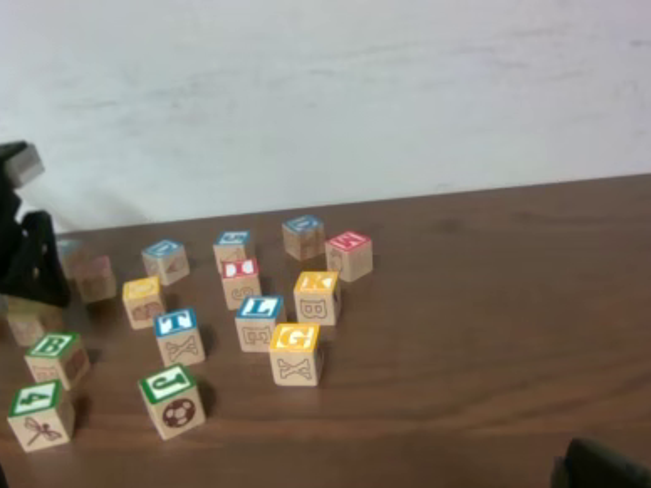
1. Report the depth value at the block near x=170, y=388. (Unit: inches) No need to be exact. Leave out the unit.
13
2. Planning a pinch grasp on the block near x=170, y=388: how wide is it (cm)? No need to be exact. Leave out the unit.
3
